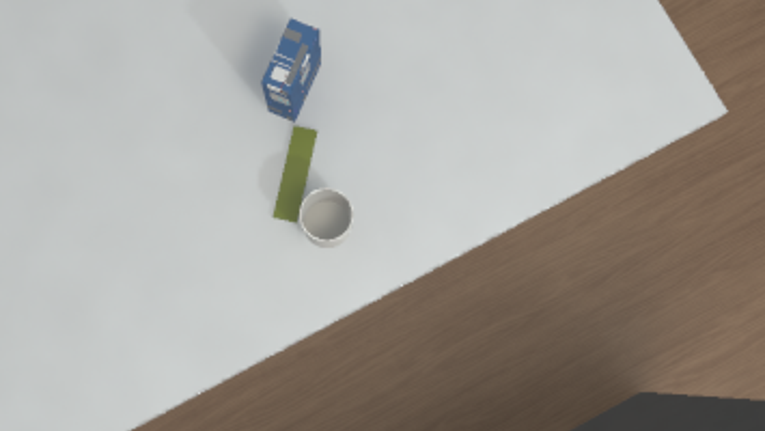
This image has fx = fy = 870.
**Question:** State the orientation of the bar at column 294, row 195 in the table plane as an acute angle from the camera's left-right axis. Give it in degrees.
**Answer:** 78

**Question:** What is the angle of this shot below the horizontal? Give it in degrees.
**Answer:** 79

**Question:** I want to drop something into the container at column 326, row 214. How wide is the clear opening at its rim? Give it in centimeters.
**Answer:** 5.0

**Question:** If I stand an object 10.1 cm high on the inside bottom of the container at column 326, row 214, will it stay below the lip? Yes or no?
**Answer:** no

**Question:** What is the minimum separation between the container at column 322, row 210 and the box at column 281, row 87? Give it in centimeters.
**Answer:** 8.7

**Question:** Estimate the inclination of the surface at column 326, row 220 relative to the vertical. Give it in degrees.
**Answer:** 90

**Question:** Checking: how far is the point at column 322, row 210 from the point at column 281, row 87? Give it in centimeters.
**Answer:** 14.2

